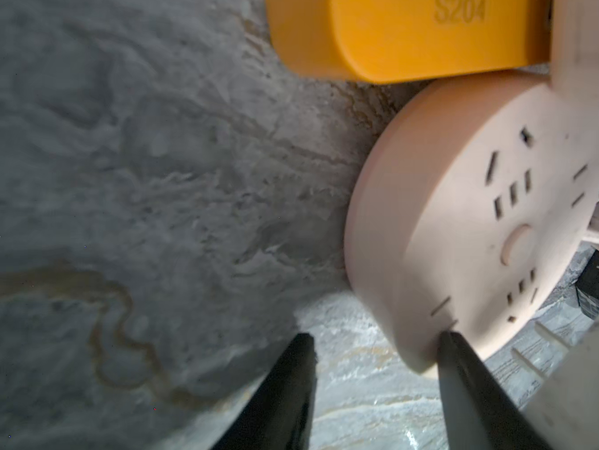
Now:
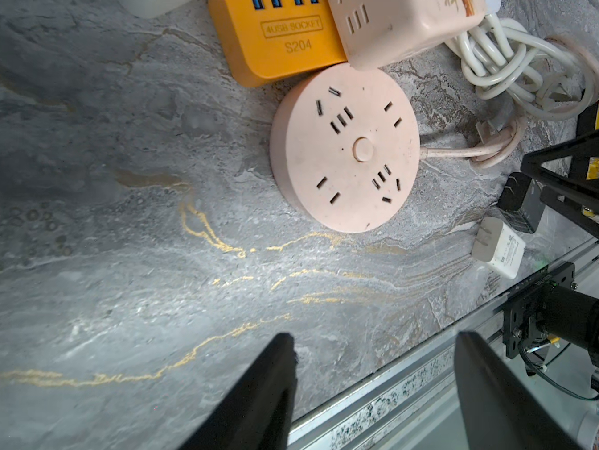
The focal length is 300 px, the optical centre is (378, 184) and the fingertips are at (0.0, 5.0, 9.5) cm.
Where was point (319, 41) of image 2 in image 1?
[501, 9]
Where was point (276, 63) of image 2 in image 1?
[408, 44]
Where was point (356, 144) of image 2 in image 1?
[513, 238]
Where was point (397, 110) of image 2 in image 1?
[587, 179]
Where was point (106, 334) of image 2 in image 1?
out of view
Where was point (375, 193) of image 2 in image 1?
[504, 313]
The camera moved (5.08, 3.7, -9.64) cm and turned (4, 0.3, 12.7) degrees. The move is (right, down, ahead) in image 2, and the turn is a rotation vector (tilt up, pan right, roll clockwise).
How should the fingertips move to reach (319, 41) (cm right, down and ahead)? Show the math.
Match in image 1: (501, 9)
Lens distortion: small
Corrected for the turn = (501, 9) rotated by (-4, -0.3, -12.7) degrees = (457, 15)
Disparity in x = 457 - 319 = 138 px
Pixels from centre = 457 - 378 = 79 px
Depth = (focal length * move right - pixels from centre * move ahead) / disparity = (300 * 5.08 - 79 * (-9.64)) / 138 = (1524 - (-761.56)) / 138 = 2285.56 / 138 = 16.6 cm
Right of the camera: about -3.2 cm
Down from the camera: about -7.4 cm
From the fingertips = (right, down, depth) - fingertips = (-3.2, -7.4, 16.6) - (0.0, 5.0, 9.5) = (-3.2, -12.4, 7.1) cm
Between the fingers? no
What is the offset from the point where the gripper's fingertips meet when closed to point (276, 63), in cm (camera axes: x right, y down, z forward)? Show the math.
Match in image 1: (408, 44)
Lens distortion: small
Corrected for the turn = (408, 44) rotated by (-4, -0.3, -12.7) degrees = (377, 66)
Disparity in x = 377 - 276 = 101 px
Pixels from centre = 377 - 378 = -1 px
Depth = (focal length * move right - pixels from centre * move ahead) / disparity = (300 * 5.08 - (-1) * (-9.64)) / 101 = (1524 - 9.64) / 101 = 1514.36 / 101 = 15.0 cm
Right of the camera: about -5.1 cm
Down from the camera: about -5.7 cm
From the fingertips = (right, down, depth) - fingertips = (-5.1, -5.7, 15.0) - (0.0, 5.0, 9.5) = (-5.1, -10.7, 5.5) cm
Between the fingers? no
